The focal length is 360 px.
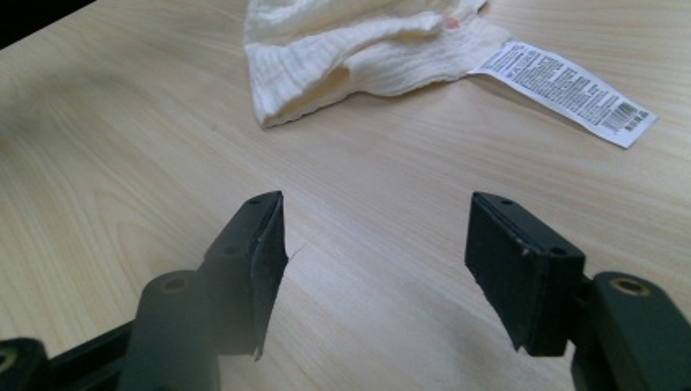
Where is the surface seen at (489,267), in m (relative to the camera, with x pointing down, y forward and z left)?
(0.018, 0.087, -0.036)

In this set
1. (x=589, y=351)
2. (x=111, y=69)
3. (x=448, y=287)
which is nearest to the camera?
(x=589, y=351)

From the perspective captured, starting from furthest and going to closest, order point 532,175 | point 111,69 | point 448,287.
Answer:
point 111,69, point 532,175, point 448,287

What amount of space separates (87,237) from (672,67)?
32.9 cm

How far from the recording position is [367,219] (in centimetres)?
16.5

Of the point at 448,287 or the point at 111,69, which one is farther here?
the point at 111,69

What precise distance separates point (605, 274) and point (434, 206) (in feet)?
0.320

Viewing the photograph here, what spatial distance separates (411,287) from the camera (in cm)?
14.1

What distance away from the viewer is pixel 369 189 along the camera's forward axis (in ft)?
0.578

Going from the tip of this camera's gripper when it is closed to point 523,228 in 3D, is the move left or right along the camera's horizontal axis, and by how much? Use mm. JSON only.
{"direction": "right", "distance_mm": 30}

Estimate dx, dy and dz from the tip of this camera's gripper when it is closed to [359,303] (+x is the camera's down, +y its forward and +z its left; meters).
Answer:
(0.037, 0.029, 0.003)

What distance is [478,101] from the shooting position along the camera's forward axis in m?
0.199

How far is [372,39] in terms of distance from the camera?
204mm

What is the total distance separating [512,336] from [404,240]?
7.8 cm

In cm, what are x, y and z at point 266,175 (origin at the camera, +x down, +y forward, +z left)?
(-1.1, 19.8, 4.4)

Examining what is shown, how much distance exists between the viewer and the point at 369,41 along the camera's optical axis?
20.3cm

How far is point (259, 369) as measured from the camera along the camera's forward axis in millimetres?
133

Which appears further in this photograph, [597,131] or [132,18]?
[132,18]

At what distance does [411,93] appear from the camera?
8.48 inches

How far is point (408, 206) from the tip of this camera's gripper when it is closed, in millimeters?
57

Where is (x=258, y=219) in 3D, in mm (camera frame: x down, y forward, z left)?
(6, 84, 21)

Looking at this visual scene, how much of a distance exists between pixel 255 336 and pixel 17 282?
7.71 inches

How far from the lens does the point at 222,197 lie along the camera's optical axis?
0.194 metres

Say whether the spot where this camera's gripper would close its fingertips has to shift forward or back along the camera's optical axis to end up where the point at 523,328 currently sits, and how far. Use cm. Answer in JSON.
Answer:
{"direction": "back", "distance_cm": 3.9}

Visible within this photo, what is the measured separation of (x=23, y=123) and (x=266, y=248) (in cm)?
34.8

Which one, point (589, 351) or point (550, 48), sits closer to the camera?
point (589, 351)

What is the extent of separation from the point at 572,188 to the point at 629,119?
5.3 cm
